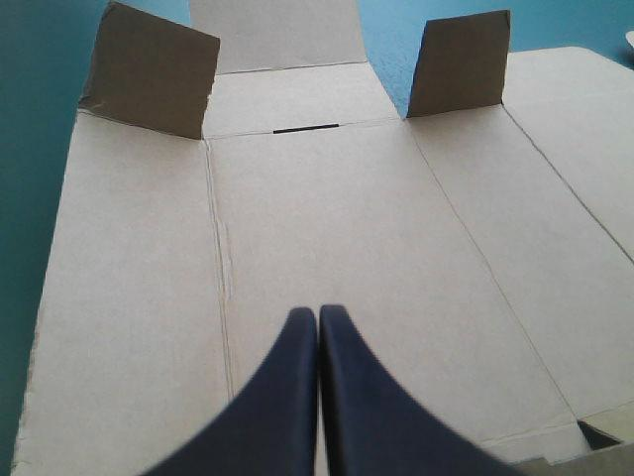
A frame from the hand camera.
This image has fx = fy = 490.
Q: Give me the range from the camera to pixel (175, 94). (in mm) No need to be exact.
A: 414 millimeters
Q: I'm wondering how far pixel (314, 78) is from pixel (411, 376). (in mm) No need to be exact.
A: 324 millimeters
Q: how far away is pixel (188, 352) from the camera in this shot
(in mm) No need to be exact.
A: 289 millimeters
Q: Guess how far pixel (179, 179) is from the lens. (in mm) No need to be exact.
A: 391 millimeters
